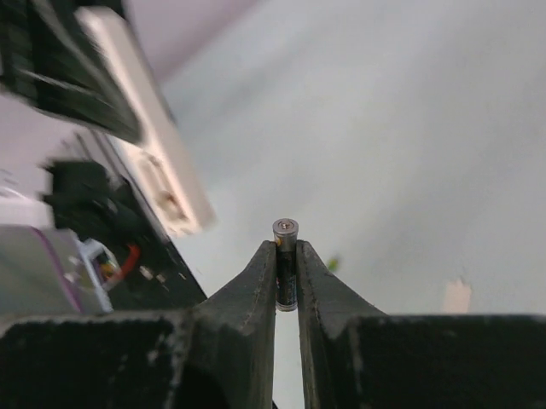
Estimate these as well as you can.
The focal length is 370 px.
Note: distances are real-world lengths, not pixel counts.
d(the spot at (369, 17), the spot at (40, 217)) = 549 mm
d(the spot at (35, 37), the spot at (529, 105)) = 490 mm
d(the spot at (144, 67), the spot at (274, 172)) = 290 mm
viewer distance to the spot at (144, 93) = 233 mm
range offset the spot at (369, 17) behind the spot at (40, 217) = 145 mm
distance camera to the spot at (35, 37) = 218 mm
